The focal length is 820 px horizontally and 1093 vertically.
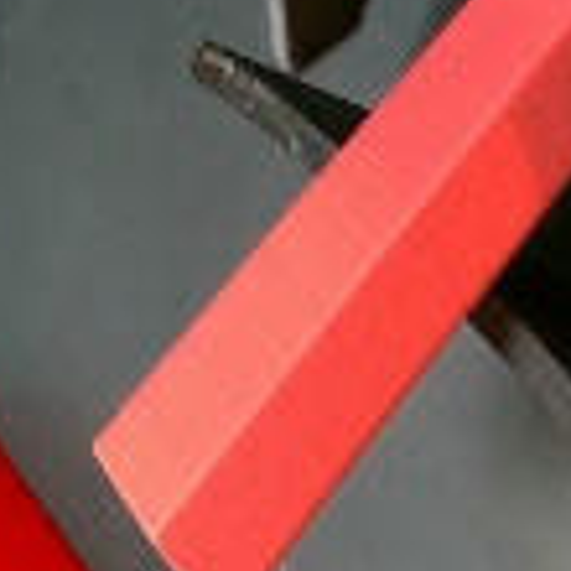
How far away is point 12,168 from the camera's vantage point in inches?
14.08

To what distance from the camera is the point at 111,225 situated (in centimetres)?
31.4

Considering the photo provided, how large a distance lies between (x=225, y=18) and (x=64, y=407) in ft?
0.43

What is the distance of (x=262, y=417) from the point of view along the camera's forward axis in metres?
0.12

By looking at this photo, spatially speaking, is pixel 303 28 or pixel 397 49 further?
pixel 397 49

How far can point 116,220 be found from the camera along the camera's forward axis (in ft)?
1.03

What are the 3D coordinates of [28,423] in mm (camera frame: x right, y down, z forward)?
(-102, 42, 344)

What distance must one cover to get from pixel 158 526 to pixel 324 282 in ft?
0.12

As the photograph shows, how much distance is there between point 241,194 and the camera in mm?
271

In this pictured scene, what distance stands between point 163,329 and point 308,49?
0.450ft

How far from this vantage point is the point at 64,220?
0.33m

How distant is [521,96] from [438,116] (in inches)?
0.54

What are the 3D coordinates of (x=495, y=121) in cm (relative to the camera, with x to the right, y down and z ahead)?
(3.4, -2.0, 12.8)

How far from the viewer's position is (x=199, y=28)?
28.7 centimetres

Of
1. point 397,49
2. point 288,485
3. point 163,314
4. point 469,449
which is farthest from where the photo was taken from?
point 163,314

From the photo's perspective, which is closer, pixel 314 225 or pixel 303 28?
pixel 314 225

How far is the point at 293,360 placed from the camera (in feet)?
0.40

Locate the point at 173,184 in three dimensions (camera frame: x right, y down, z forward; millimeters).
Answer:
(-38, -26, 293)

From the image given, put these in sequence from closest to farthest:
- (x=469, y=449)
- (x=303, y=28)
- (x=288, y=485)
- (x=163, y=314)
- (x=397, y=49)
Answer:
(x=288, y=485)
(x=303, y=28)
(x=469, y=449)
(x=397, y=49)
(x=163, y=314)

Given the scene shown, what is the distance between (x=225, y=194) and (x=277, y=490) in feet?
0.53

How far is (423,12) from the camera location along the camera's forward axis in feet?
0.75

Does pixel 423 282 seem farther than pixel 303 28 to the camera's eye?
No

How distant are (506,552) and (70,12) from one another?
0.23m
